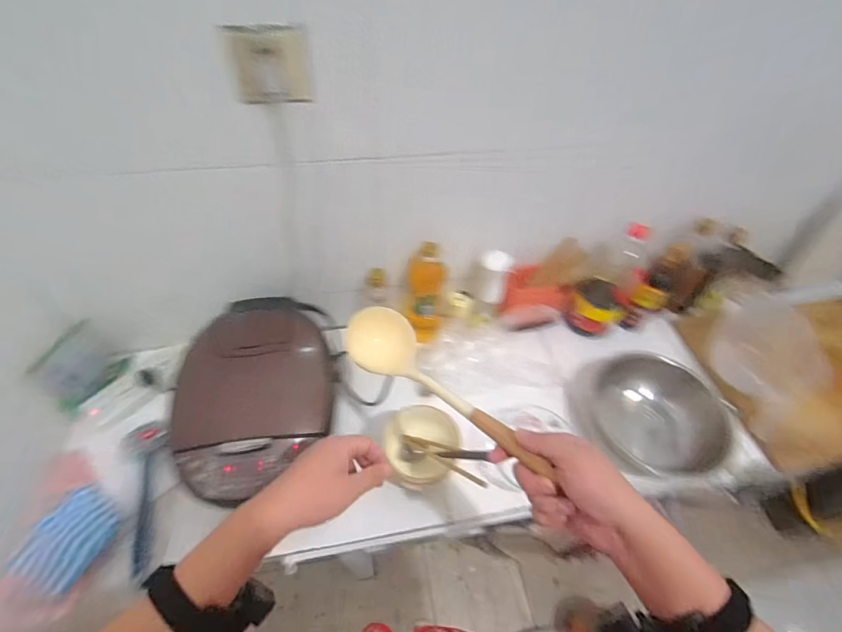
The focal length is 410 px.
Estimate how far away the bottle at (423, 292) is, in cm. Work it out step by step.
Edges: (431, 242), (417, 340)
Physical span ≈ 20.6 cm
Apparent span = √((431 − 417)² + (340 − 242)²) = 99 px
Depth = focal length × physical span ÷ apparent span = 410 × 20.6 ÷ 99 = 85.3 cm
